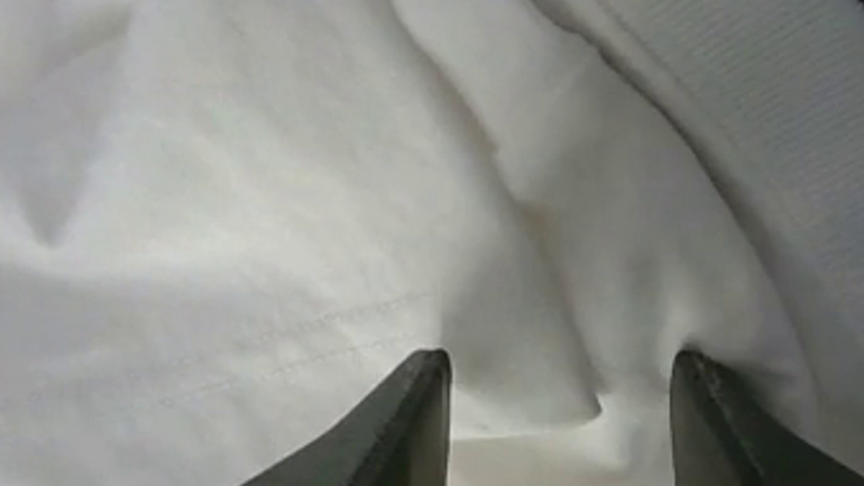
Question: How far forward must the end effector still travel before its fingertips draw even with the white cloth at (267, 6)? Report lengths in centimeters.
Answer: 3.0 centimeters

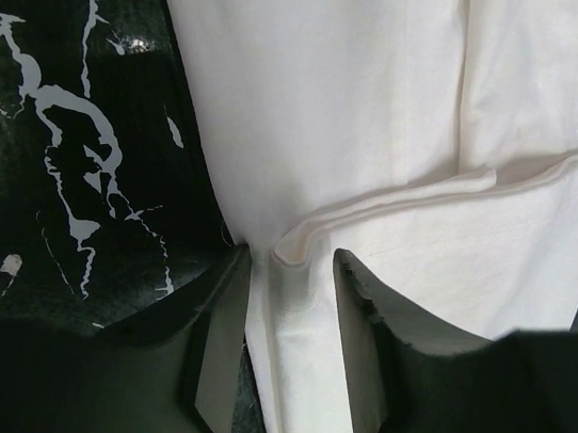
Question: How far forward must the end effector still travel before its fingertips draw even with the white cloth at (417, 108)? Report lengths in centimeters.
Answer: 4.8 centimeters

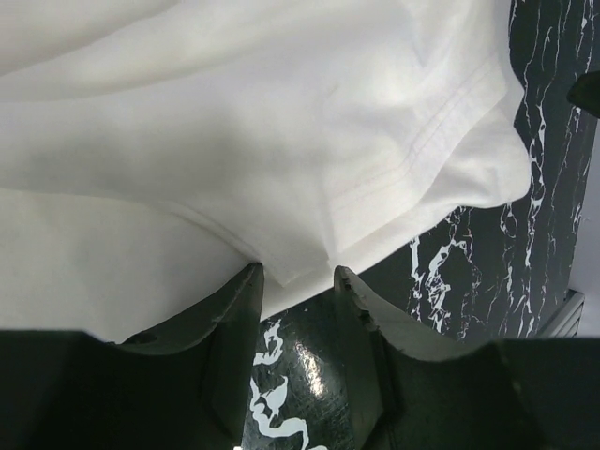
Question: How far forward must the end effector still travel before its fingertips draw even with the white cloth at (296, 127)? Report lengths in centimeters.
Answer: 2.9 centimeters

